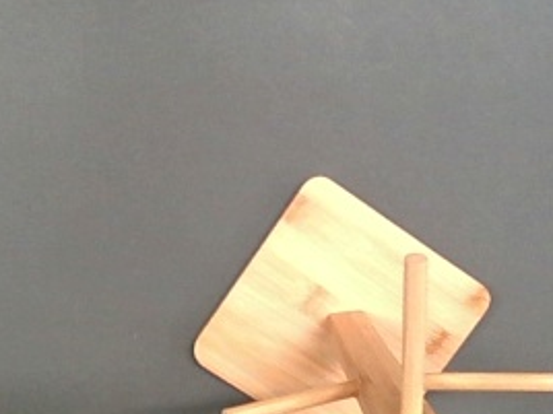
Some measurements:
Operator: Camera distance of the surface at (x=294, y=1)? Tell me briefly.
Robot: Its depth is about 55.9 centimetres.
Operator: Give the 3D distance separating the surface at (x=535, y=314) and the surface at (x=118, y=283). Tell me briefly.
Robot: approx 30.3 centimetres
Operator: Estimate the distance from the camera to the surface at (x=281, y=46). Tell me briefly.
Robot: Close to 56.1 centimetres.
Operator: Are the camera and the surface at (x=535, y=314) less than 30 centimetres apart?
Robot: No
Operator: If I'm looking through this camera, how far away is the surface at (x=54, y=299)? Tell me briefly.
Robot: It's roughly 56.3 centimetres from the lens.
